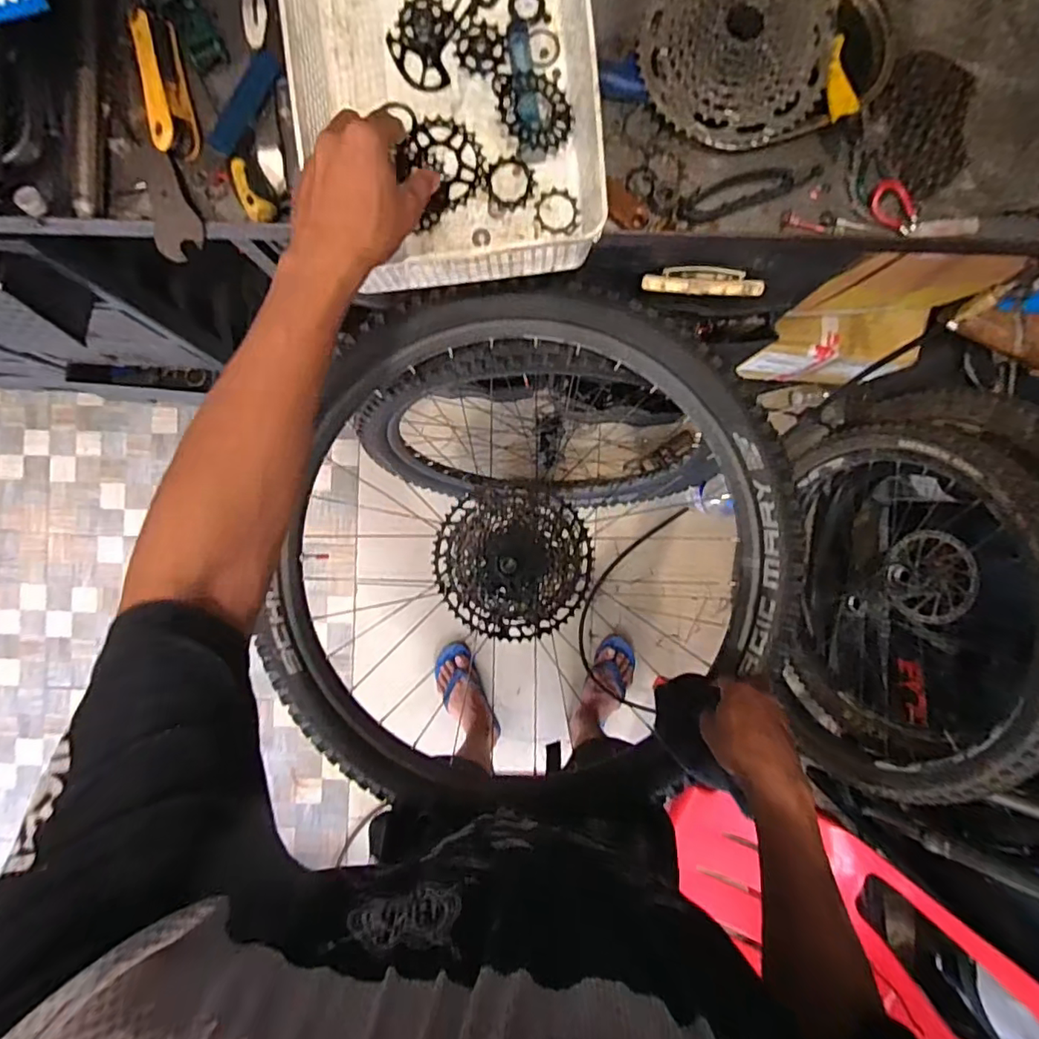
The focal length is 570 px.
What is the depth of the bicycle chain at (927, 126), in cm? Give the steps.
Edge pixels: (919, 51), (919, 202)
Physical size ≈ 14.8 cm
Size in pixels = 202 - 51 = 151 px
Depth = focal length × physical size / size in pixels = 570 × 14.8 / 151 = 55.9 cm
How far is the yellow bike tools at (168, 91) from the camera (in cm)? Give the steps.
Edge pixels: (142, 5), (180, 158)
Physical size ≈ 15.2 cm
Size in pixels = √((180 - 142)² + (158 - 5)²) = 158 px
Depth = focal length × physical size / size in pixels = 570 × 15.2 / 158 = 54.8 cm
